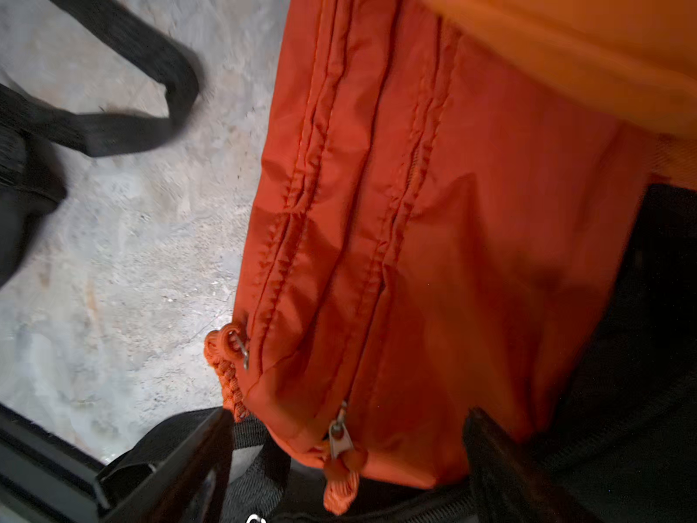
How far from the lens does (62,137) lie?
7.76 inches

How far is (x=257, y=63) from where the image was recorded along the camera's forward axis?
0.175 meters

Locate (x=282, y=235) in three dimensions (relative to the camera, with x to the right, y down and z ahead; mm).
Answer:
(-32, -12, 144)

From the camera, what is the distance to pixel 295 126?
0.146m

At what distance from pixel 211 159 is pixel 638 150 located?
0.213 m

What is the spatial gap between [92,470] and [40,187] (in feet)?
0.593

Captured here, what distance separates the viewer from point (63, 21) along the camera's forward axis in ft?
0.659

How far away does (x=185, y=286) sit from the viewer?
0.186 metres

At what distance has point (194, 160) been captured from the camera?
0.599 ft

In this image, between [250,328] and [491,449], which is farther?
[250,328]

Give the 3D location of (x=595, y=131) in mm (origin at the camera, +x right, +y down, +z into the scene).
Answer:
(102, -50, 122)

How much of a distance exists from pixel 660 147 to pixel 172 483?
19.5 centimetres

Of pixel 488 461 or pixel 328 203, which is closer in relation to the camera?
pixel 488 461

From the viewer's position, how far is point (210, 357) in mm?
145

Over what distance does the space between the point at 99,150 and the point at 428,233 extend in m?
0.216

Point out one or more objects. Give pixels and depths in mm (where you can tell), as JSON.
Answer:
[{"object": "zipper pulls", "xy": [340, 437]}, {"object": "red-orange bag", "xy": [437, 226], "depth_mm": 138}]

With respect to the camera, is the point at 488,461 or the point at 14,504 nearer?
the point at 488,461

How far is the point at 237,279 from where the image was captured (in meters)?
0.179
